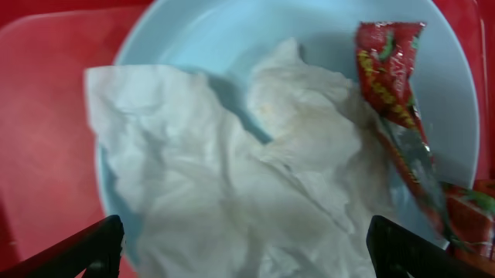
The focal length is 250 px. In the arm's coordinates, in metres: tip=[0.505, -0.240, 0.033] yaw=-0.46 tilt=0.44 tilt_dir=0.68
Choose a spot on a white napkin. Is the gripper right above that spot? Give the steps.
White napkin: at (255, 209)
Spot straight below the gripper: (233, 202)
Gap right in the picture ~ 0.011 m
Gap up in the picture ~ -0.005 m
Picture right, in the arm's axes = (cos(yaw), sin(yaw)) = (cos(-0.46), sin(-0.46)) = (0.896, -0.444)
Picture up, in the arm's axes = (-sin(yaw), cos(yaw)) = (0.444, 0.896)
Move = gap right * picture right + gap up * picture up = 0.011 * (0.896, -0.444) + (-0.005) * (0.444, 0.896) = (0.008, -0.009) m
Goal = tip + move = (0.505, -0.240) + (0.008, -0.009) = (0.513, -0.249) m
Length of the move = sqrt(0.008**2 + (-0.009)**2) = 0.012 m
Lined up (within 0.02 m)? 0.012 < 0.02, so yes
